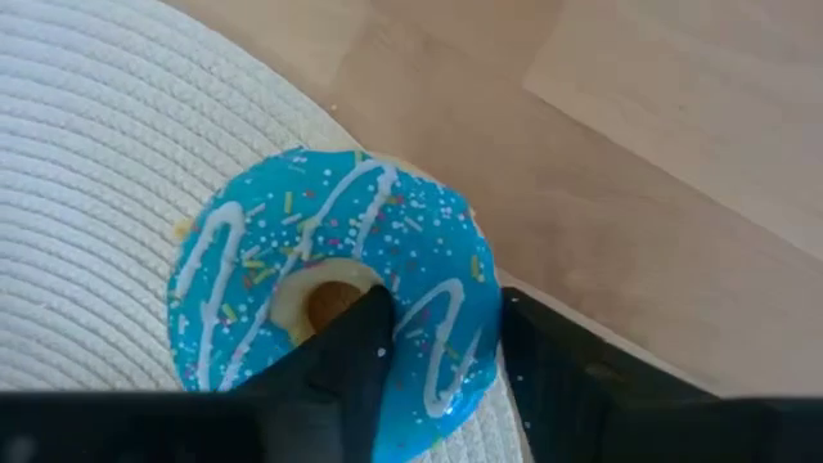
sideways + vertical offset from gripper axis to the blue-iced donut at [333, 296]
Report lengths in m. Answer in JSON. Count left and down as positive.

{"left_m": 0.031, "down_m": -0.002}

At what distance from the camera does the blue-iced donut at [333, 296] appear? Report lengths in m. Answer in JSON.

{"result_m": 0.107}

